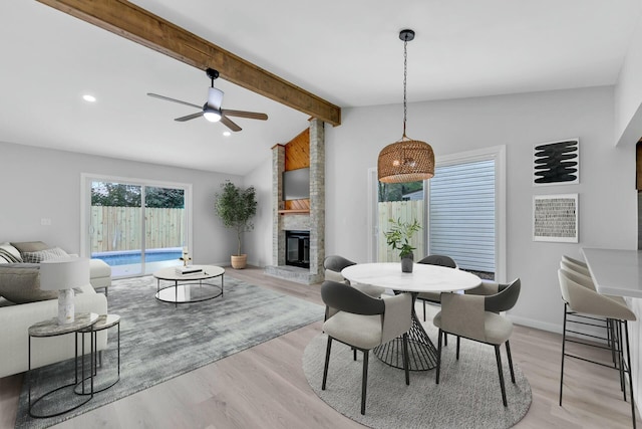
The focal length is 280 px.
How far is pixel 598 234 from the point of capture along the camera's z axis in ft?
9.05

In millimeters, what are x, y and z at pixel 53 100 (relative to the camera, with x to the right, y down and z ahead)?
(-3626, -1537, 3756)

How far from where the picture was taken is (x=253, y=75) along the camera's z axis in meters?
3.46

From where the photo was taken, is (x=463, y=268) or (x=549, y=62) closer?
(x=549, y=62)

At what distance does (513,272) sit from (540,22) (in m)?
2.52

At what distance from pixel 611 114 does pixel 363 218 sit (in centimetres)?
310

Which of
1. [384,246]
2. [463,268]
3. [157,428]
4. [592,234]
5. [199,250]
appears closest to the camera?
[157,428]

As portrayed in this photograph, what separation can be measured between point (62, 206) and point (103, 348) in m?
4.23

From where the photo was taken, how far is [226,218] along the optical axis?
22.0 feet

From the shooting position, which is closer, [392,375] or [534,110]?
[392,375]

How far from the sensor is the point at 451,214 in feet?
12.7

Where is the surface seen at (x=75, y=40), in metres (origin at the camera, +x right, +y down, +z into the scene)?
(-2.49, -1.76, 2.81)

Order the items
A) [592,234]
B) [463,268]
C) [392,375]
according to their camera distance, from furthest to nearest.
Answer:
[463,268], [592,234], [392,375]

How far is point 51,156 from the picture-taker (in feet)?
16.2

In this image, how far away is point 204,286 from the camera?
187 inches

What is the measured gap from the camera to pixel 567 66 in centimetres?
249

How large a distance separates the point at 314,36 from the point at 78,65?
277 centimetres

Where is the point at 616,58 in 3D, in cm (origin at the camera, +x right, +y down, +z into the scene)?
(242, -127, 227)

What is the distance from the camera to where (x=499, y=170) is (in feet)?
11.0

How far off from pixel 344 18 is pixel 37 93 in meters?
4.09

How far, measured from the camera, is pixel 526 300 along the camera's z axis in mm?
3156

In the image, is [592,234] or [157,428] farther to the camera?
[592,234]

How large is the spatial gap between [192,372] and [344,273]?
1.46m
